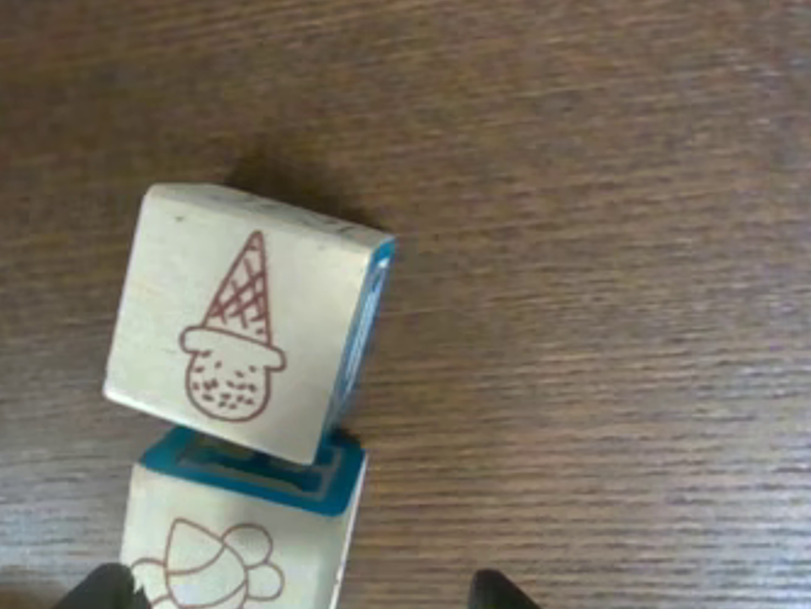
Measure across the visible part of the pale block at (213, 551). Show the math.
Actual span ≈ 3.0 cm
Endpoints: (125, 532), (339, 580)
Span in the image = sqrt((339 - 125)^2 + (580 - 532)^2) = 219 px
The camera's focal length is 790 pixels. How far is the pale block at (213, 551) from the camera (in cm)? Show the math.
Distance from the camera = focal length * actual span / span in the image = 790 * 3.0 / 219 = 10.8 cm
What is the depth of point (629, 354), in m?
0.121
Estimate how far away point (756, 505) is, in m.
0.120
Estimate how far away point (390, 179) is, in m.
0.125
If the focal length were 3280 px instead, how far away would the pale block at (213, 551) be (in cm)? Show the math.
Distance from the camera = focal length * actual span / span in the image = 3280 * 3.0 / 219 = 44.9 cm
